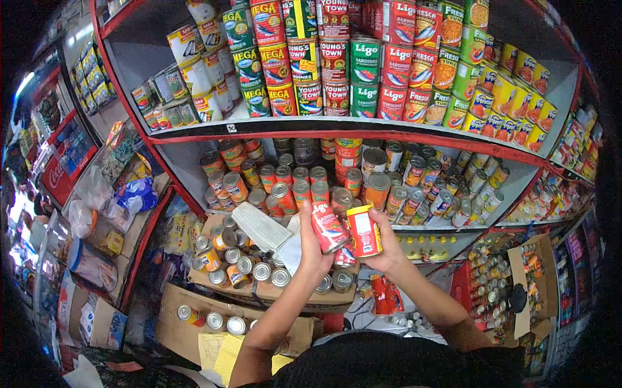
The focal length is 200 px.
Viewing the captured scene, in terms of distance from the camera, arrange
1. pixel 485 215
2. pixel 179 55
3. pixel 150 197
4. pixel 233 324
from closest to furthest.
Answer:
pixel 179 55 → pixel 233 324 → pixel 150 197 → pixel 485 215

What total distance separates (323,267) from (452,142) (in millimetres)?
372

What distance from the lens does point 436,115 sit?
0.32 metres

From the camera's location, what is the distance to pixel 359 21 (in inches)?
13.61

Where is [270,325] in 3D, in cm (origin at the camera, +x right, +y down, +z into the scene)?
(-6.8, 23.9, 29.3)

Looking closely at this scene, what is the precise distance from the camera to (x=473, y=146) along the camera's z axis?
1.069ft

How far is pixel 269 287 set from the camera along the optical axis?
50.0cm

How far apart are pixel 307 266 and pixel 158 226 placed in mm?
854

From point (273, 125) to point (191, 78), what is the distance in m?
0.21

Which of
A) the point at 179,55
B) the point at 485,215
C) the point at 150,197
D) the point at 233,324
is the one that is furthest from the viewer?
the point at 485,215

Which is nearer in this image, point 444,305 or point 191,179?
point 444,305

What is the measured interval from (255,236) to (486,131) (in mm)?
670

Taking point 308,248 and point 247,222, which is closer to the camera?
point 308,248

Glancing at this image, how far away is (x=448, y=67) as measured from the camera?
0.779 ft

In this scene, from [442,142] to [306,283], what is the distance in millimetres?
388

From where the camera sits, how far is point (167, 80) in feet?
1.01

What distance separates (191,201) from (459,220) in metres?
1.00

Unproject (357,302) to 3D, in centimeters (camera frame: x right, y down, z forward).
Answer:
(34.1, 76.0, 119.3)

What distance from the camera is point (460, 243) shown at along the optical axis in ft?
2.62

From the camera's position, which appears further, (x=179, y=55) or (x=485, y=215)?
(x=485, y=215)

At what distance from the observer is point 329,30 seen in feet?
0.76

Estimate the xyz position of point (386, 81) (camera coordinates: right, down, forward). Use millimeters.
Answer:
(134, -190, 284)

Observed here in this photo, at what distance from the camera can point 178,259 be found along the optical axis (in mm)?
693
